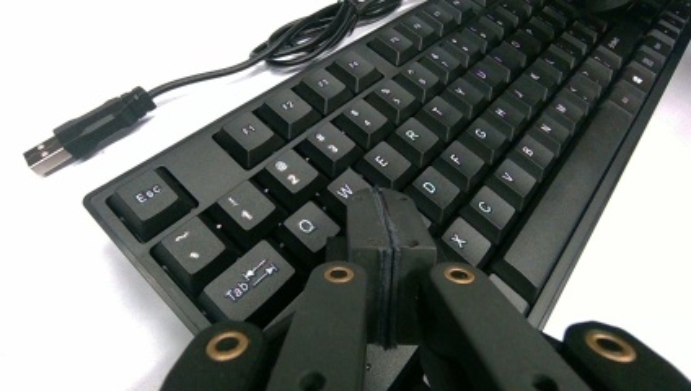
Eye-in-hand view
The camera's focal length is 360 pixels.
Operator: When you look at this photo, can you tell me which of the two, the point at (409,365) or the USB plug @ (77,136), is positioned farther away from the camera that took it? Use a full sentence.
Robot: Between the USB plug @ (77,136) and the point at (409,365), the one that lies farther from the camera is the USB plug @ (77,136).
Operator: how far the point at (264,62) from the point at (409,365)
In m, please. Use a full sentence.
Robot: The 3D distance between the point at (264,62) and the point at (409,365) comes to 0.150 m.
Operator: Depth of the point at (496,123) from the viewer in m? Use a full sentence.
Robot: The distance between the lens and the point at (496,123) is 0.150 m.
Operator: In this picture, how far from the camera is the point at (23,59) in m? Use a full sentence.
Robot: The distance from the camera to the point at (23,59) comes out to 0.150 m.
Operator: Depth of the point at (347,114) from the viewer in m? Tell me briefly.
Robot: The point at (347,114) is at a depth of 0.135 m.
